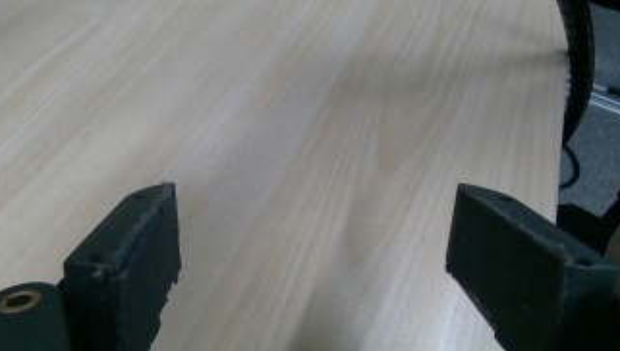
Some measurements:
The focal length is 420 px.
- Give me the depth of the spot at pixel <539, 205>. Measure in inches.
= 7.0
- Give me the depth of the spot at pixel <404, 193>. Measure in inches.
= 6.7
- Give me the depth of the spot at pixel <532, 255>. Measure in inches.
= 3.0
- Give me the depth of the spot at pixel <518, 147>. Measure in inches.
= 7.6
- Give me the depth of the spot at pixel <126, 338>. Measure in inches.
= 2.6
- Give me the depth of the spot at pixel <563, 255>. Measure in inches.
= 2.8
